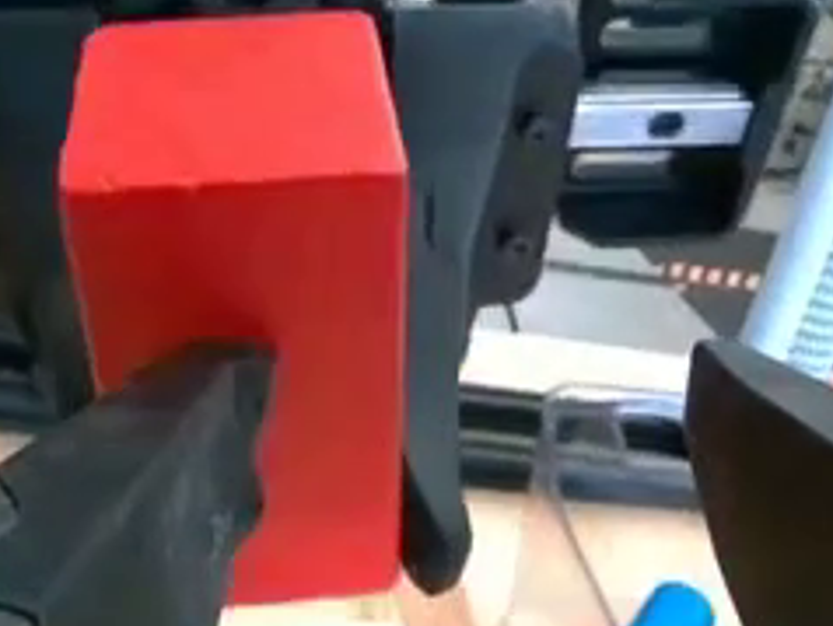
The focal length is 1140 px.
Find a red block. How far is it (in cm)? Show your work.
Pixel: (232, 166)
Opposite edges: (86, 320), (404, 301)
Apparent span = √((404 − 86)² + (320 − 301)²) = 319 px
Physical span ≈ 2.9 cm
Distance = focal length × physical span ÷ apparent span = 1140 × 2.9 ÷ 319 = 10.4 cm
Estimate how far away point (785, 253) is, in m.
2.034
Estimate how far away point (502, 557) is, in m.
0.544
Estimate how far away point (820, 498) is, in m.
0.080
